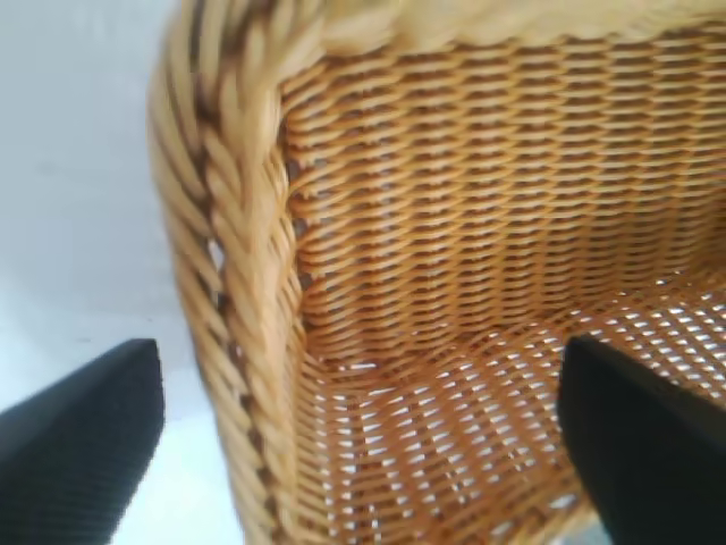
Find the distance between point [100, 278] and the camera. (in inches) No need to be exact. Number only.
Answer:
8
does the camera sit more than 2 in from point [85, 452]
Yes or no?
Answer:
yes
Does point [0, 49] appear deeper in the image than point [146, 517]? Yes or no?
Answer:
no
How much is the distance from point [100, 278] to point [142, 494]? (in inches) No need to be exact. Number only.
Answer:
4
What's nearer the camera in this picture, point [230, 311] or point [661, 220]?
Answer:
point [230, 311]
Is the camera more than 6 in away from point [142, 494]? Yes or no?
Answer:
yes
